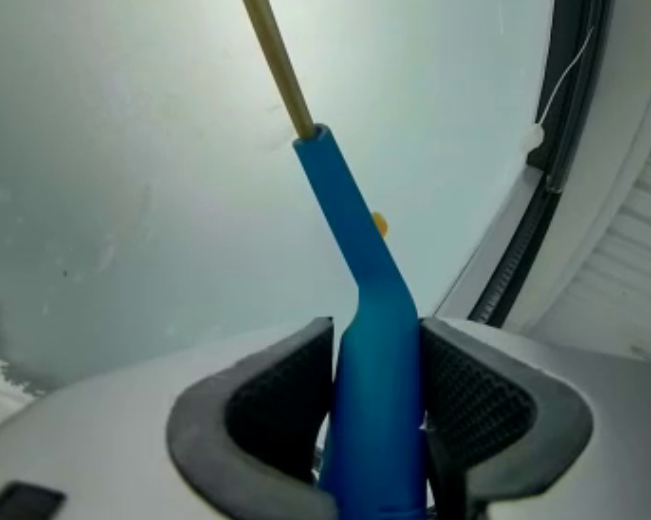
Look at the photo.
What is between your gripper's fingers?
A blue tool-like object
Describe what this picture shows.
Two dark, textured gripper fingers hold a bent blue object with a thin brownish rod at its tip, in front of a pale, smudged surface with a dark-edged frame on the right.
Compute the norm of the vector from the point at column 393, row 336 to the spot at pixel column 371, row 329. Use m. Reply in plain English.
Close to 0.008 m.
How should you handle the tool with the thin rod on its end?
Keep a firm grip on its thick part and avoid knocking or bending the thin rod.
Say whether the point at column 483, row 285 sits closer to the lens than the point at column 384, row 331 does. Reply YES or NO.
NO.
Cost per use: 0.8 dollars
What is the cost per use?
0.8 dollars
